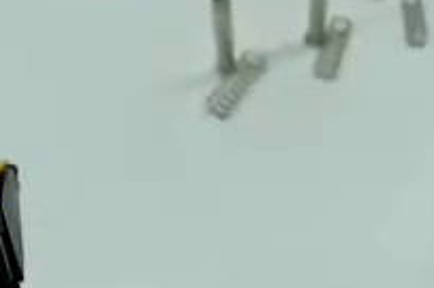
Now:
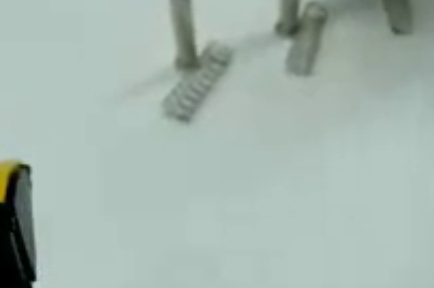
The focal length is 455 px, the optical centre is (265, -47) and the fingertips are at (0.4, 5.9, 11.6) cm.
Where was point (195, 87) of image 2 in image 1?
[232, 89]
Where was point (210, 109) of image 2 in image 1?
[246, 112]
